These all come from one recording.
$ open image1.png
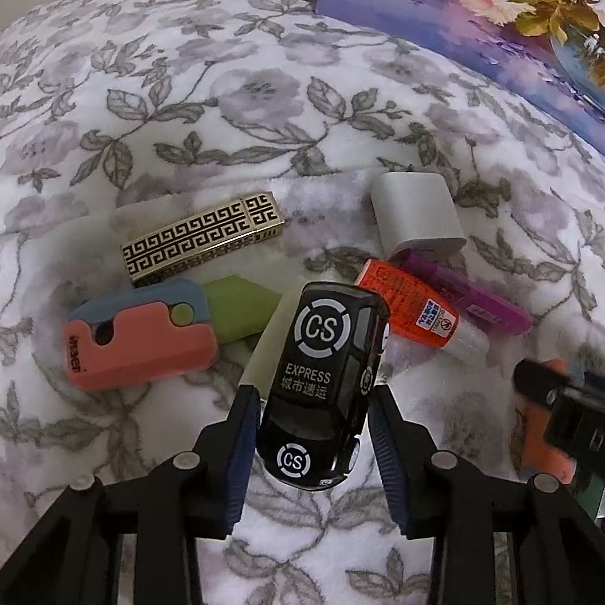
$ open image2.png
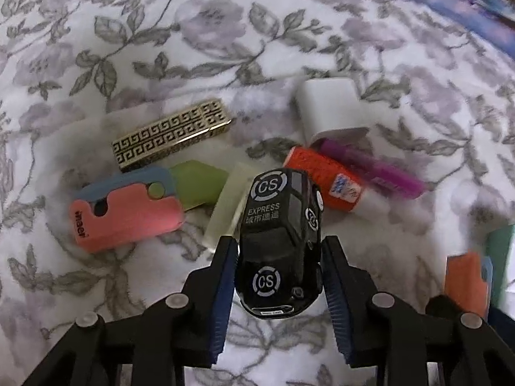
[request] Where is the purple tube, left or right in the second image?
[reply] right
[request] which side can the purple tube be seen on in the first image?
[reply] right
